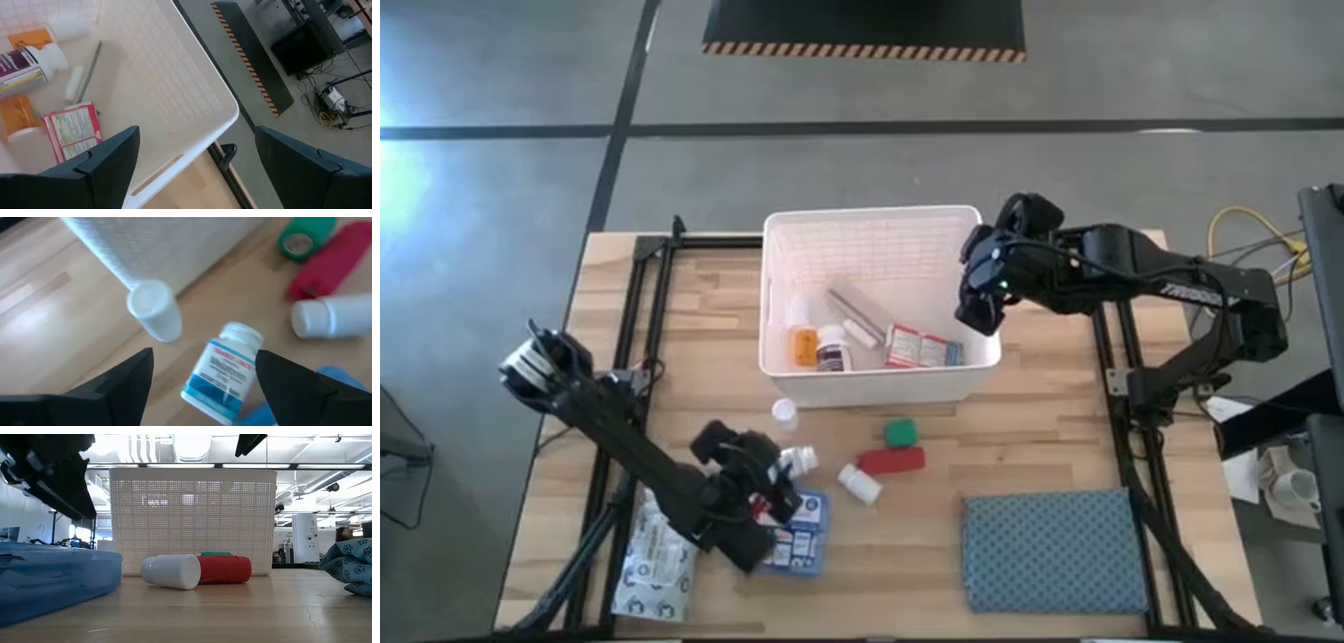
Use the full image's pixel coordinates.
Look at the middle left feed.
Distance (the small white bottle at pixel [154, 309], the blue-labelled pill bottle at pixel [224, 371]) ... 3 inches
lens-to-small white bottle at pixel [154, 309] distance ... 6 inches
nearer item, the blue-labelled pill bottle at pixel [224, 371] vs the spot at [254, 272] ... the blue-labelled pill bottle at pixel [224, 371]
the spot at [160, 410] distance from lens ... 7 inches
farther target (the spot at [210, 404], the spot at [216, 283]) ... the spot at [216, 283]
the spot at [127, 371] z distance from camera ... 3 inches
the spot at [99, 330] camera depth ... 9 inches
